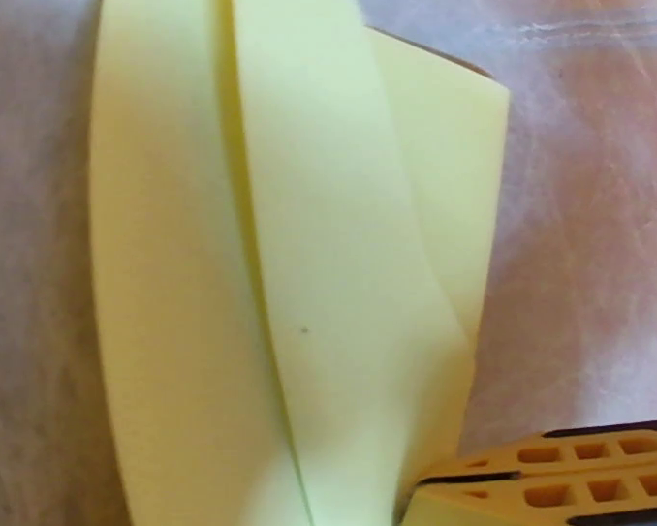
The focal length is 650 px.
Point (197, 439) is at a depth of 9cm.
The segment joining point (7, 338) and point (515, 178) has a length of 12cm.
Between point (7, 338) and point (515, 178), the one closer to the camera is point (7, 338).
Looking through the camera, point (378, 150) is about 11cm away.
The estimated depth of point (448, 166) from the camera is 13cm.
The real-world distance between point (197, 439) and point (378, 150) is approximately 6cm.
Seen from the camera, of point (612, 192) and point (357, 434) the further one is point (612, 192).
